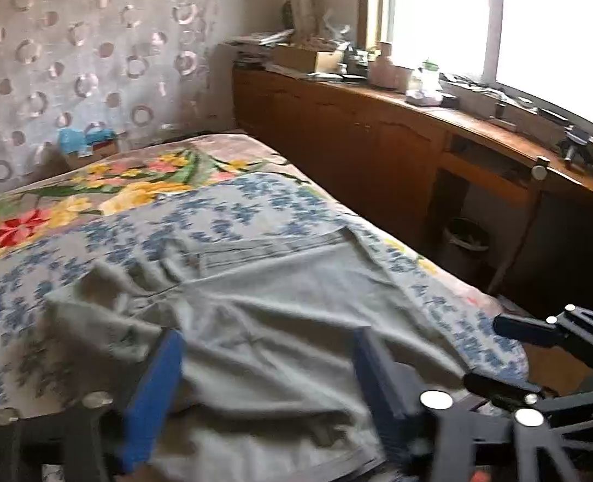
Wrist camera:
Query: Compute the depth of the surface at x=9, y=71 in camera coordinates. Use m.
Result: The depth of the surface at x=9, y=71 is 1.076 m.
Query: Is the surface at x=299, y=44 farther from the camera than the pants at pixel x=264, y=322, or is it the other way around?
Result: Checking the surface at x=299, y=44 against the pants at pixel x=264, y=322, the farther from the camera turns out to be the surface at x=299, y=44.
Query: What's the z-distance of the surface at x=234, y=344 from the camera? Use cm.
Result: Seen from the camera, the surface at x=234, y=344 lies at a depth of 25.5 cm.
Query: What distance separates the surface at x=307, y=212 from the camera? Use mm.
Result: The surface at x=307, y=212 appears at a camera distance of 436 mm.
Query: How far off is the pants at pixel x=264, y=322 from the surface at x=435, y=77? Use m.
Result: From the surface at x=435, y=77 to the pants at pixel x=264, y=322 it is 1.481 m.
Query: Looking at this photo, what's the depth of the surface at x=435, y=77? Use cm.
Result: From where the picture was taken, the surface at x=435, y=77 is about 131.8 cm away.
